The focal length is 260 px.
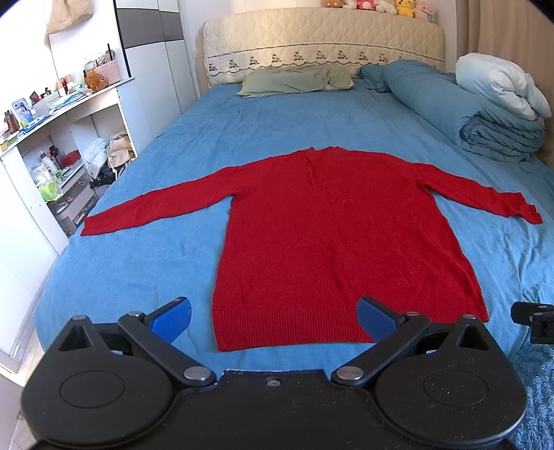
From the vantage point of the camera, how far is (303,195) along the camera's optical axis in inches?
21.04

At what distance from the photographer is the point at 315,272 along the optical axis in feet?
1.269

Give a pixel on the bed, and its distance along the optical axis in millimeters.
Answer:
[145, 263], 431 millimeters

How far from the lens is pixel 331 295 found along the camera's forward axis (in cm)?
35.4

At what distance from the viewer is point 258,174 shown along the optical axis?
60.8cm

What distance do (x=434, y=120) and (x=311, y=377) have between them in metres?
1.046

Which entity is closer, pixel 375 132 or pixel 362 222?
pixel 362 222

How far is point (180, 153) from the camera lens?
77.1cm

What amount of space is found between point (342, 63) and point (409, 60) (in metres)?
0.550

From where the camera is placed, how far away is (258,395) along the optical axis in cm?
5.4

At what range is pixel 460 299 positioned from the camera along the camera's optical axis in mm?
313

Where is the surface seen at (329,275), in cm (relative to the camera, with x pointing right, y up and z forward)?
(8.1, -5.3, 38.1)

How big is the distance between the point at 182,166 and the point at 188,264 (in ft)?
1.289

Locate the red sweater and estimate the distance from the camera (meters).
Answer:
(332, 239), 0.433 meters

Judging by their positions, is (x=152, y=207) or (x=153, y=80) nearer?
(x=152, y=207)

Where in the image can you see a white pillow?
[498, 86]

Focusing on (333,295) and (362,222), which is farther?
(362,222)

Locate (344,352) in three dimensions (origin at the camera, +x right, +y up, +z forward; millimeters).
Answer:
(86, -142, 293)

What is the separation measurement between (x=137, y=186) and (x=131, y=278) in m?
0.342

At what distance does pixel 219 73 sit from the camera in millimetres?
1539
